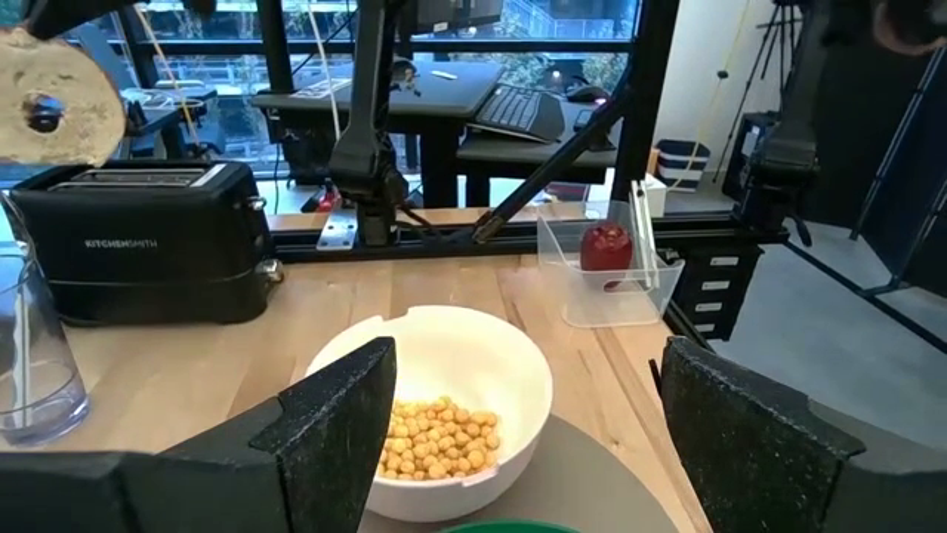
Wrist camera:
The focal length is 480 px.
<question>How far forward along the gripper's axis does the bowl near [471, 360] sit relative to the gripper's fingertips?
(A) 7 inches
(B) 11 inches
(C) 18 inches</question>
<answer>B</answer>
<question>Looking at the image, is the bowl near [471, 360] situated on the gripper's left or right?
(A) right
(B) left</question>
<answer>B</answer>
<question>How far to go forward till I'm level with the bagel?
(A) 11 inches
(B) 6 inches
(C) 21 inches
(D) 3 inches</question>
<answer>A</answer>
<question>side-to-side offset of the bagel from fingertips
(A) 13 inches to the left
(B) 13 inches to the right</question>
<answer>A</answer>
